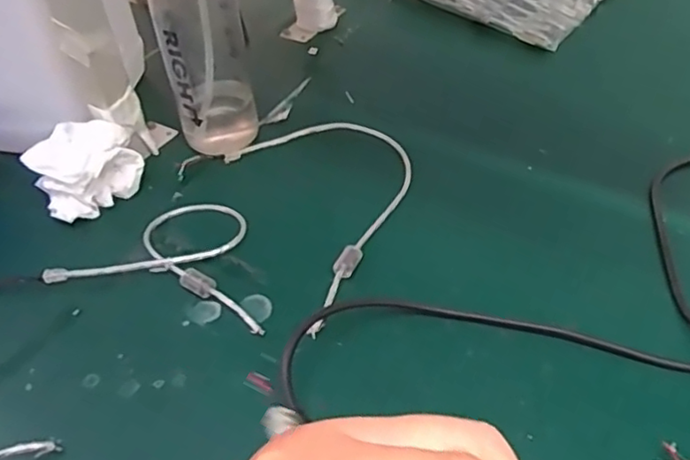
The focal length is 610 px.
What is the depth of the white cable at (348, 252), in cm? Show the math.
Edges: (237, 153), (335, 301)
Physical span ≈ 16.2 cm
Span in pixels = √((335 − 237)² + (301 − 153)²) = 178 px
Depth = focal length × physical span ÷ span in pixels = 610 × 16.2 ÷ 178 = 55.5 cm
